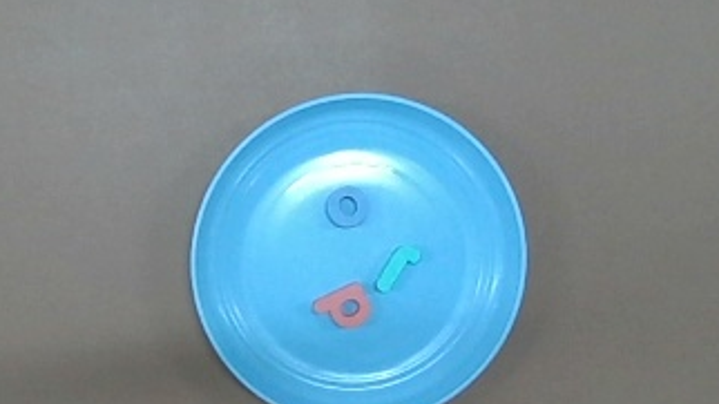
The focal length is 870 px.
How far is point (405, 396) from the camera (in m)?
0.53
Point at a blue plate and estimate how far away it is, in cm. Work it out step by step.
Pixel: (360, 239)
Endpoints: (190, 260), (525, 260)
Size in the image = 525 − 190 = 335 px
Physical size ≈ 19.8 cm
Distance from the camera = focal length × physical size / size in the image = 870 × 19.8 / 335 = 51.4 cm
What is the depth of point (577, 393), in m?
0.55
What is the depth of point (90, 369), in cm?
53.6
